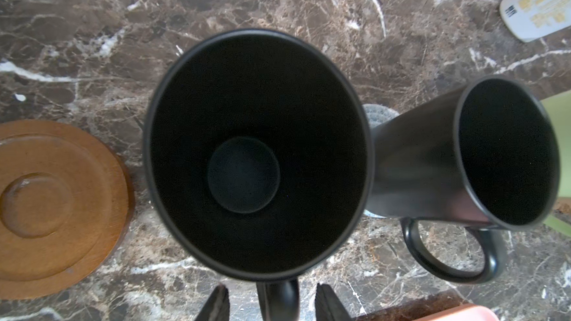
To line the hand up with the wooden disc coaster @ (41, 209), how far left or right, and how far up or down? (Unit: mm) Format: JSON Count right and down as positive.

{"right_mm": -154, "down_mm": -3}

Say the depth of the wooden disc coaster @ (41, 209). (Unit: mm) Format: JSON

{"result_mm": 146}

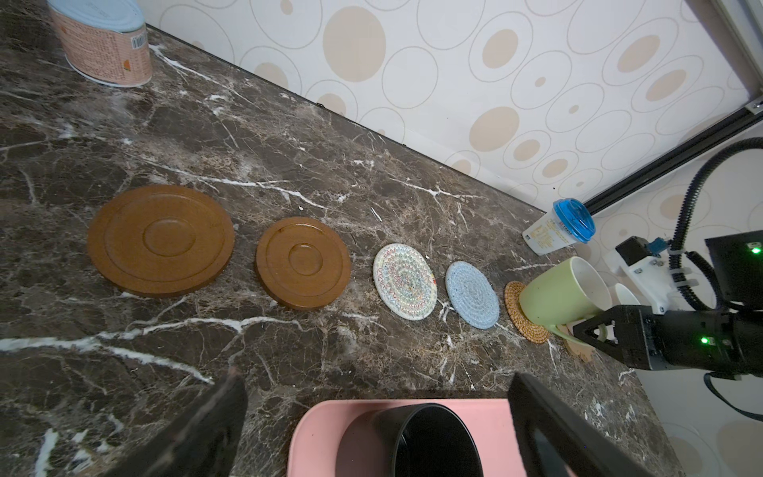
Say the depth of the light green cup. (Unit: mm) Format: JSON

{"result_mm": 396}

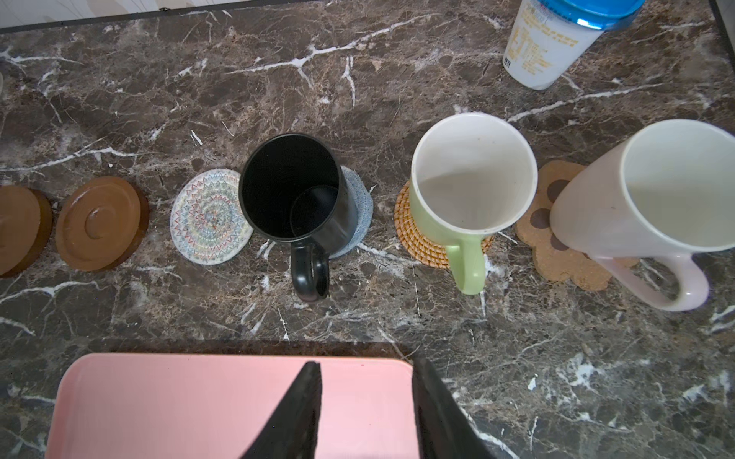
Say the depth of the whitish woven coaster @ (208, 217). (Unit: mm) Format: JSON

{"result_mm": 300}

